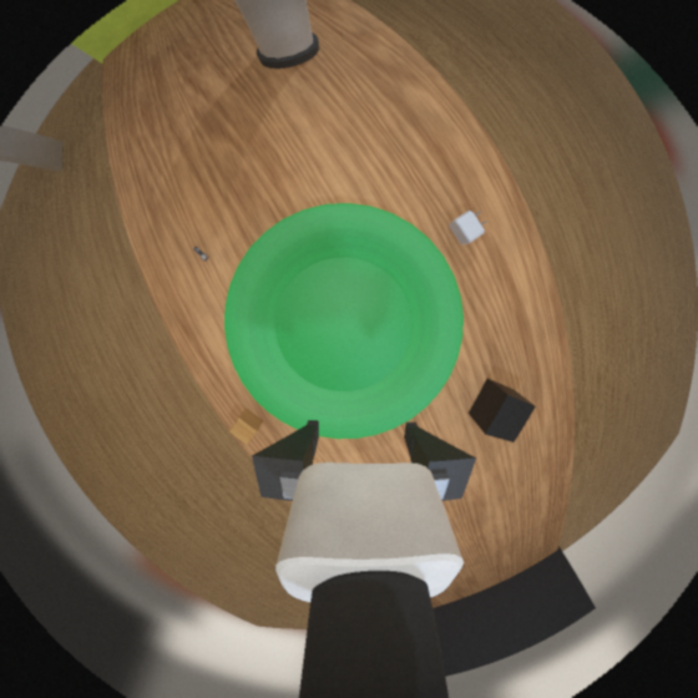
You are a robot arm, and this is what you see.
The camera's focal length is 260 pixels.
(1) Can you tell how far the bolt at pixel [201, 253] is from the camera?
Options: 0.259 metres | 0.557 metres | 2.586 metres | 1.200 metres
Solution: 0.259 metres
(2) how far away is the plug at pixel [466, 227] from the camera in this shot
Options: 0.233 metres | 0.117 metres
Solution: 0.233 metres
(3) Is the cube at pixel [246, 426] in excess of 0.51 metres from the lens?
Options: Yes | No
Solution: No
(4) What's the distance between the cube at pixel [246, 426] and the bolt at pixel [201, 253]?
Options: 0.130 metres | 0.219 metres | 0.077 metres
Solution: 0.219 metres
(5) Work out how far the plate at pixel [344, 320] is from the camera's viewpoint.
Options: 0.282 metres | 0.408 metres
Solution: 0.282 metres
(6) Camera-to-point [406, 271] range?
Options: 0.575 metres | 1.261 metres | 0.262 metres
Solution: 0.262 metres
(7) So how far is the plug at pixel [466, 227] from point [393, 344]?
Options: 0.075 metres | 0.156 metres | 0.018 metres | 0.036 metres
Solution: 0.156 metres
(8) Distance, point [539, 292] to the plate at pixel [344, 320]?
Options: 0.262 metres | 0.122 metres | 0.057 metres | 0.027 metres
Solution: 0.262 metres
